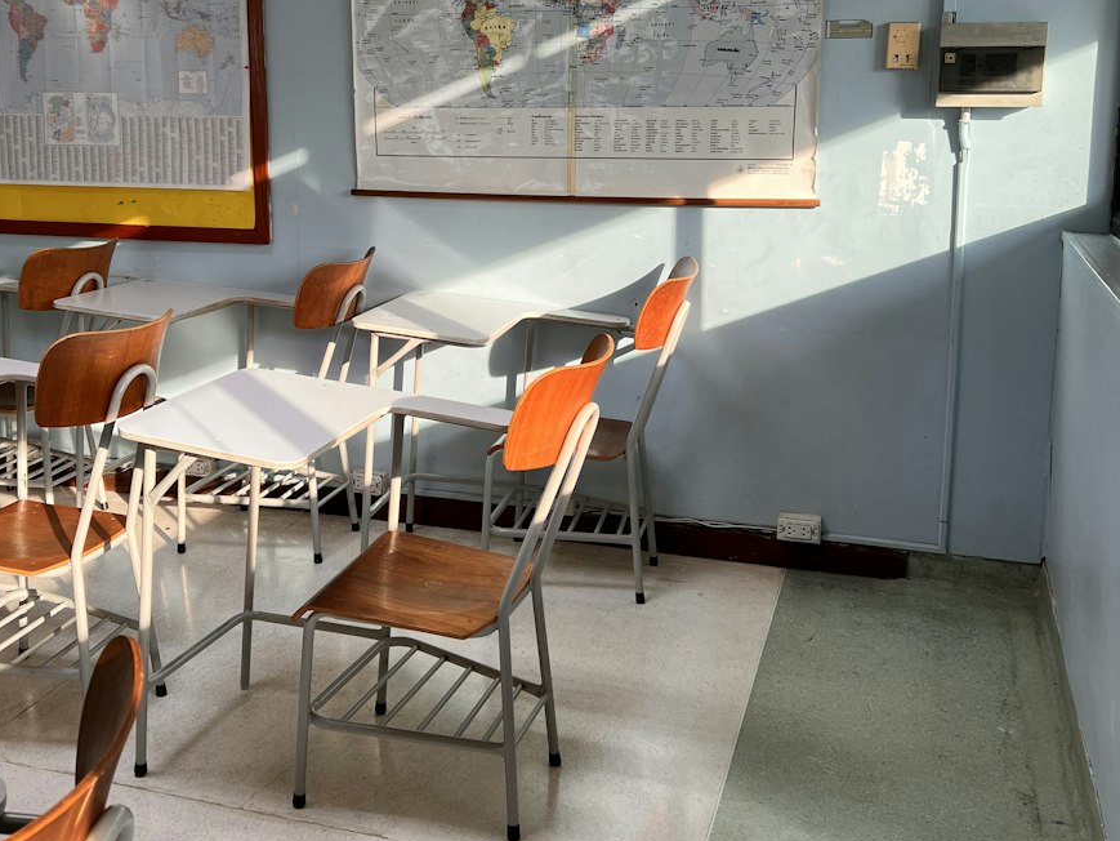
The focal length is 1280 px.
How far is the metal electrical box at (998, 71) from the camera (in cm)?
346.1
